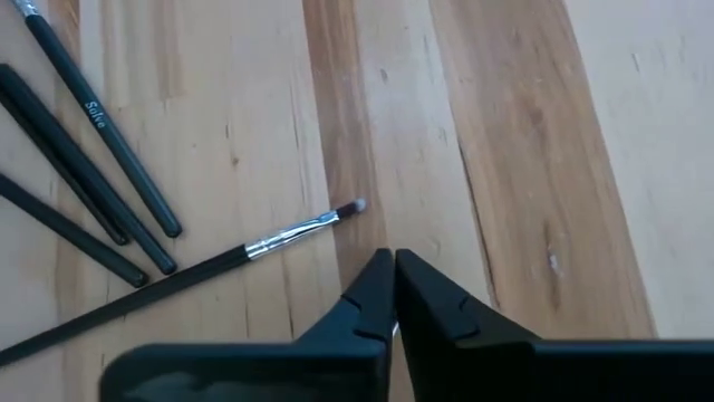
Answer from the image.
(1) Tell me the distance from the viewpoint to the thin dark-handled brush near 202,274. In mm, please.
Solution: 109
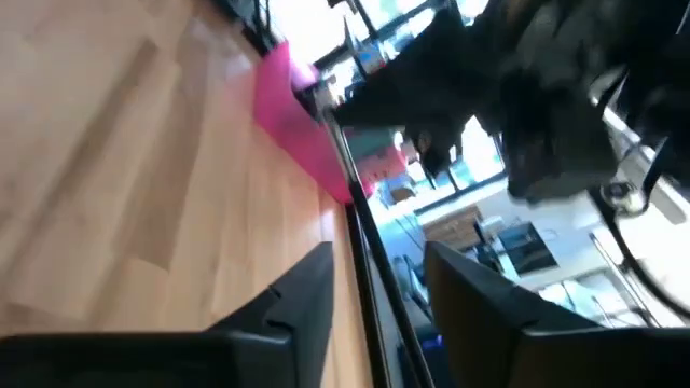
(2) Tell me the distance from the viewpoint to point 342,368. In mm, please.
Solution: 408
